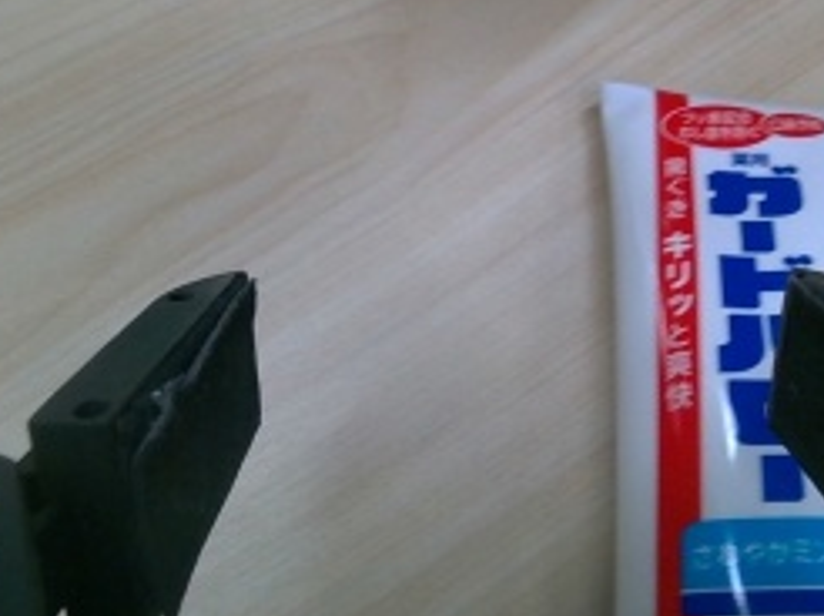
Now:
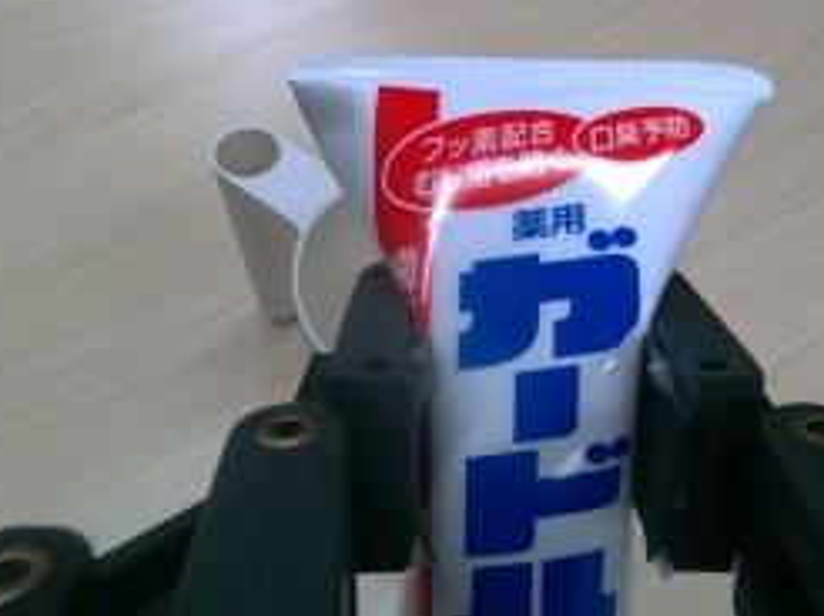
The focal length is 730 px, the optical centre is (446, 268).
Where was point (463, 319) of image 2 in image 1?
moved
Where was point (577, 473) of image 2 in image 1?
moved
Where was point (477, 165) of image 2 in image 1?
moved
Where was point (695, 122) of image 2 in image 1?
moved
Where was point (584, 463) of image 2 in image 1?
moved
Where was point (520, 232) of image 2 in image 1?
moved
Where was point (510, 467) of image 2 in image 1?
moved
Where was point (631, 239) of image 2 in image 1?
moved
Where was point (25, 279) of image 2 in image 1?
out of view
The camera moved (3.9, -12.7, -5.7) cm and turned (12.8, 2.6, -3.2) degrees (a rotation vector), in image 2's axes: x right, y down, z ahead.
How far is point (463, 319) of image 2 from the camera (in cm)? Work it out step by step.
In image 1: it moved, so can't triangulate
Depth ≈ 8.1 cm
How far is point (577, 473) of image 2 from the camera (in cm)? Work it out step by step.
In image 1: it moved, so can't triangulate
Depth ≈ 8.6 cm
